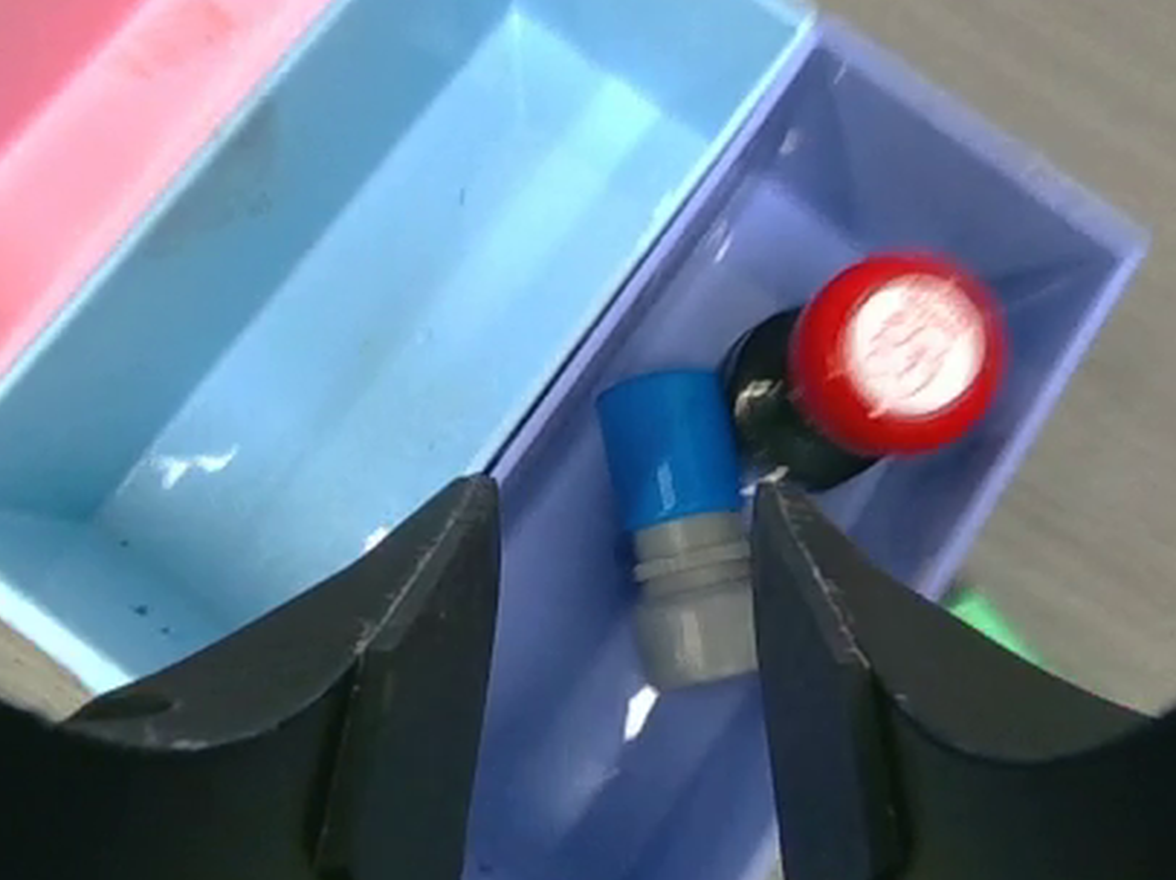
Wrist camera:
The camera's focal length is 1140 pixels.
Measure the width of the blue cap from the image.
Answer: 0.027 metres
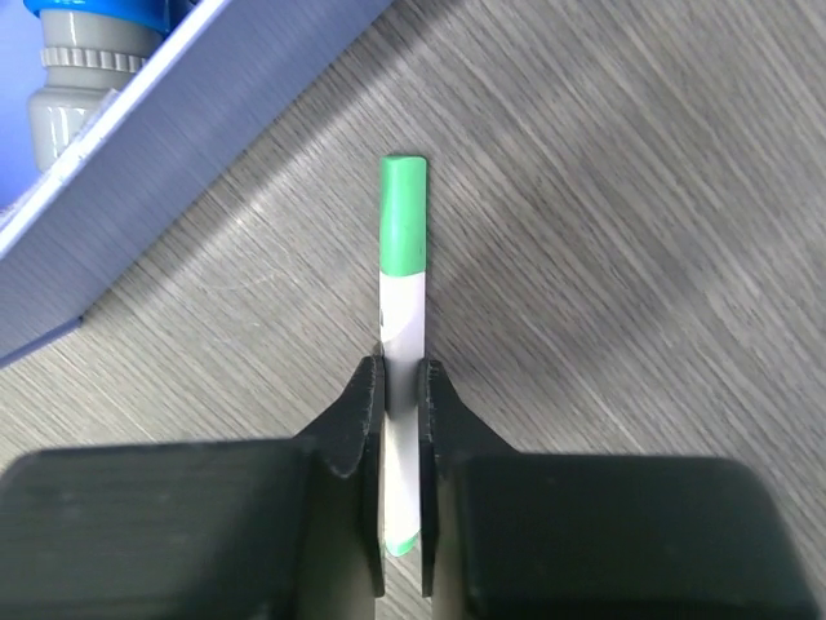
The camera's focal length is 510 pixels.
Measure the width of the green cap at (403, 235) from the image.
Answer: 0.012 metres
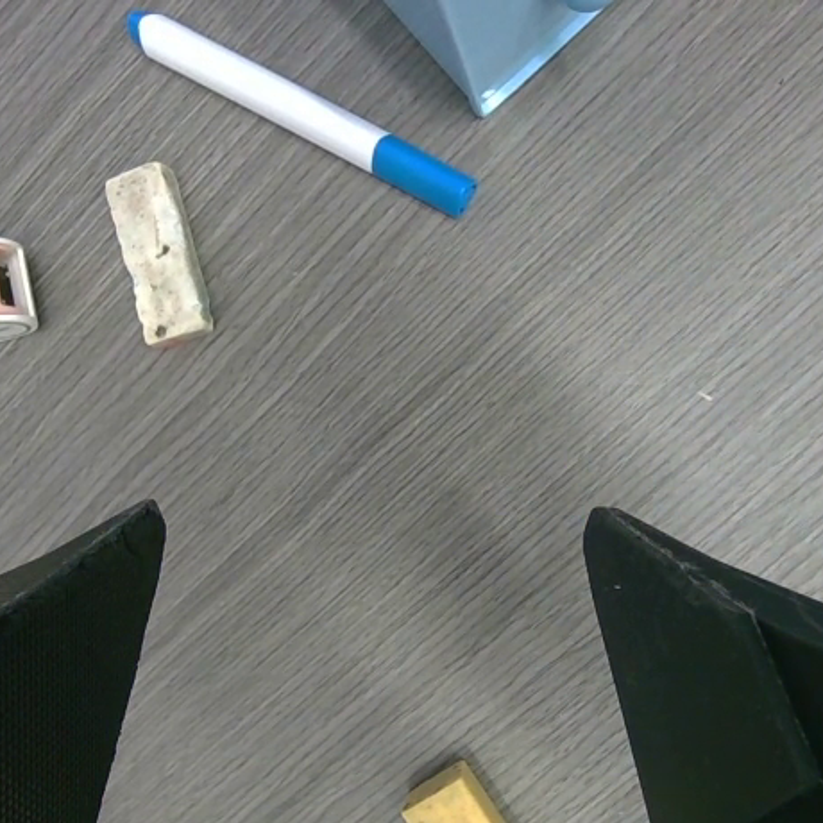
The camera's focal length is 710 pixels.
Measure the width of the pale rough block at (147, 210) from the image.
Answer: 0.021 metres
